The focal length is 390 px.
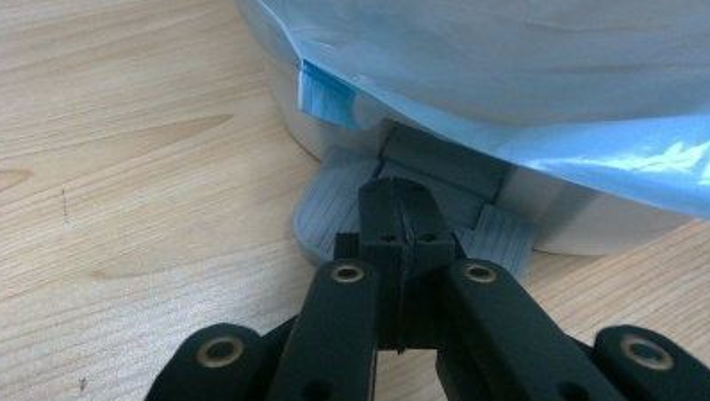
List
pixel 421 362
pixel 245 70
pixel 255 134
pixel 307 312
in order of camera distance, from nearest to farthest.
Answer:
1. pixel 307 312
2. pixel 421 362
3. pixel 255 134
4. pixel 245 70

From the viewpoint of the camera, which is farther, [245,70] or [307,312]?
[245,70]

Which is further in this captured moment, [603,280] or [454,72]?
[603,280]

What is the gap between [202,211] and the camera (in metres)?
0.13

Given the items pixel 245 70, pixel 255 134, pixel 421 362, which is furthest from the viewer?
pixel 245 70

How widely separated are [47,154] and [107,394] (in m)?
0.10

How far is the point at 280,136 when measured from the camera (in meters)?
0.15

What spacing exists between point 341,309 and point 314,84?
0.144ft

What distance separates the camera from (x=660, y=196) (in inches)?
2.37

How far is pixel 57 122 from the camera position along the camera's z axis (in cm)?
15.3

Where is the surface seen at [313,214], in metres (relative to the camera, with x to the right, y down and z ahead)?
(-0.011, 0.004, 0.105)

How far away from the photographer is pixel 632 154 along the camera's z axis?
0.201ft

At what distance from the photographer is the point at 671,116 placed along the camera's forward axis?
6.1 cm

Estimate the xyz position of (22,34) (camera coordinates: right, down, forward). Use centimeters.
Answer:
(-16.0, -8.0, 18.5)

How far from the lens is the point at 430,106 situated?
3.14 inches

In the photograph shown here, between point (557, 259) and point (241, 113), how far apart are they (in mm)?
130

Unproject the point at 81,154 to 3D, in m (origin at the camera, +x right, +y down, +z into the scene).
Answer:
(-0.103, -0.017, 0.144)

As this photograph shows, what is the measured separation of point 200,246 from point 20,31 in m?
0.16

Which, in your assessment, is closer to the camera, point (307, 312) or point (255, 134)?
point (307, 312)

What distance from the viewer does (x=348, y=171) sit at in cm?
11.5

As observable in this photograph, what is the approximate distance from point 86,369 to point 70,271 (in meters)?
0.03

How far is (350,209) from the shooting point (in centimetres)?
10.6

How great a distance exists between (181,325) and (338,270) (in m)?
0.06
